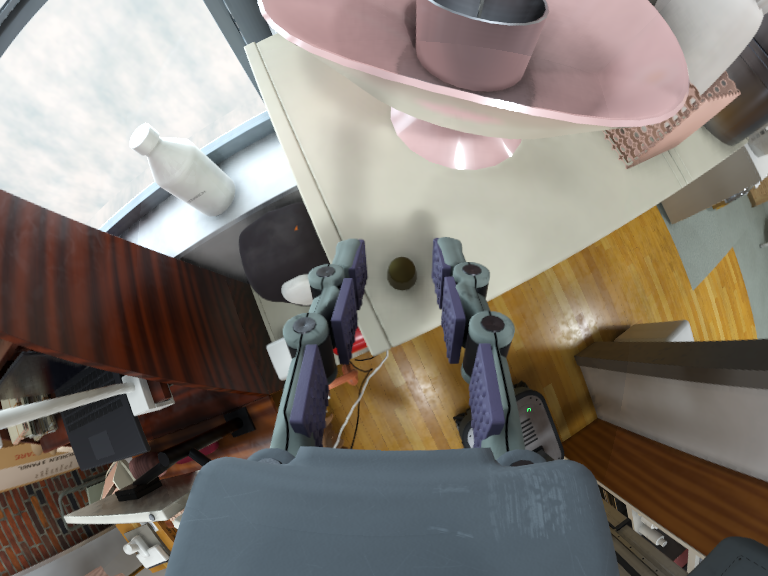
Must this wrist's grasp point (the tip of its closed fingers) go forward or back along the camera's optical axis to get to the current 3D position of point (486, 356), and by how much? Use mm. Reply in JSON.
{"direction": "back", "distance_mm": 55}

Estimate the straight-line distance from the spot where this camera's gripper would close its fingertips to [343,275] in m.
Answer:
0.028

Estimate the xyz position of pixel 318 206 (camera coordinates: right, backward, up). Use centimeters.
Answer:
(-4.7, -21.6, 5.8)

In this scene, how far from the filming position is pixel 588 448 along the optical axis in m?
1.191

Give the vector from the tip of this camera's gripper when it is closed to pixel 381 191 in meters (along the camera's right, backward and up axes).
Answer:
(-0.009, -0.075, 0.064)

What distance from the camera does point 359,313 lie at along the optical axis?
0.204 m

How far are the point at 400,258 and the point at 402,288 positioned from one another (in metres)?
0.022

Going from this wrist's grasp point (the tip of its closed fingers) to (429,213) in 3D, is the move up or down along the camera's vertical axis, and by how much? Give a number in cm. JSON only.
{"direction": "up", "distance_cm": 4.7}

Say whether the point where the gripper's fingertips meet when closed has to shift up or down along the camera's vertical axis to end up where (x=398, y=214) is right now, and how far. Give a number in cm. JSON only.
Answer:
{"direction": "up", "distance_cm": 4.6}

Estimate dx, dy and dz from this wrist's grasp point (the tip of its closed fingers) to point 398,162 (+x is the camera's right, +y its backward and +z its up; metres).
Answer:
(0.004, -0.078, 0.087)

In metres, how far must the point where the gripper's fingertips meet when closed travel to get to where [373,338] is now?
0.073

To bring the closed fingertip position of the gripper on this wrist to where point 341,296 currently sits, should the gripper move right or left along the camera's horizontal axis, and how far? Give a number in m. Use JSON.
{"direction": "left", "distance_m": 0.022}

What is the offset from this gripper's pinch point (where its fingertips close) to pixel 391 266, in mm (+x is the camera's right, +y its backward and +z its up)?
(-2, -46, 8)

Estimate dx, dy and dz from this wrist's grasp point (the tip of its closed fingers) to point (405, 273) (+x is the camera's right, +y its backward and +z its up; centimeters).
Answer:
(0.6, -4.3, 0.4)

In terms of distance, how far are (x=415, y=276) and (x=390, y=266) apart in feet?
0.060

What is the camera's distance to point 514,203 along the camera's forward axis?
208 mm

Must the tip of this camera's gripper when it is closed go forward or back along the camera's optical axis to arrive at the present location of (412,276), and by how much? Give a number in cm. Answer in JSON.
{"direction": "forward", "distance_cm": 4.5}

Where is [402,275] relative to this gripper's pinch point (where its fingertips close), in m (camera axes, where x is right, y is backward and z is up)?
(0.004, -0.043, 0.003)

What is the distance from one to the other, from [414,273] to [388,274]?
0.053 ft

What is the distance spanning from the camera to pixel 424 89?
0.249 ft
